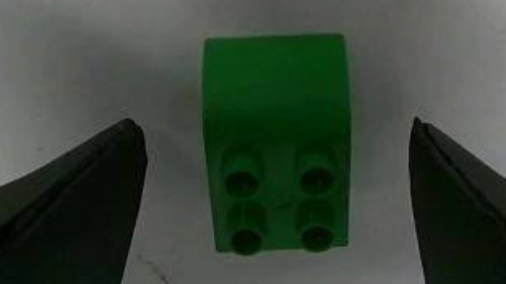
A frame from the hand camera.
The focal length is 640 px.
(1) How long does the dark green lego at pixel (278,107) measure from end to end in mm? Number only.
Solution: 49
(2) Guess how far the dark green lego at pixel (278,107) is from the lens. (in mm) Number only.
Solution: 133
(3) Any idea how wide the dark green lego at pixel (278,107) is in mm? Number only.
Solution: 30
